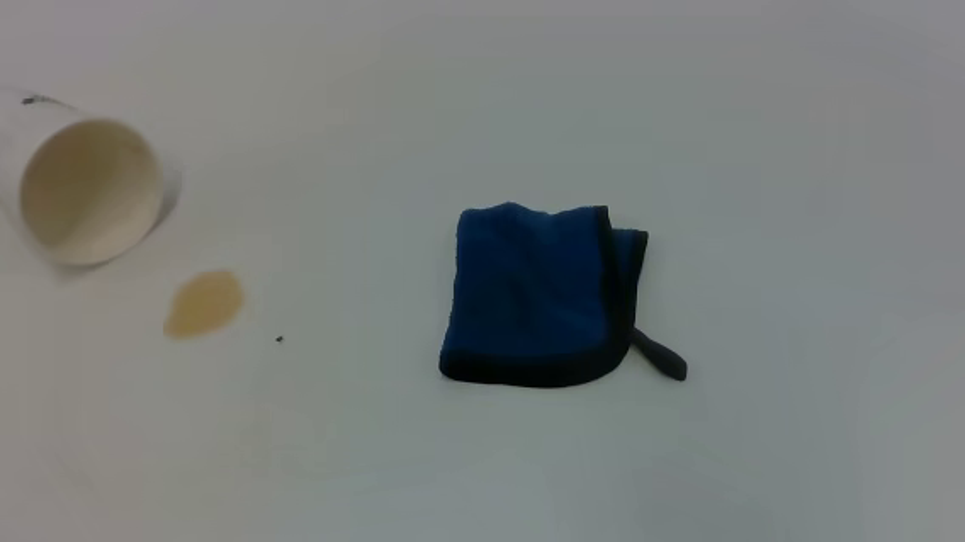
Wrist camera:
1. In this photo, which way should my eyes move to go from the stain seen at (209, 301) to the blue rag, left or right?
right
2. Is it false or true that the cup lies on the side of the blue rag opposite the right?
true
3. If the stain were shoved to the left across the picture, would it head toward the edge or the middle?
the edge
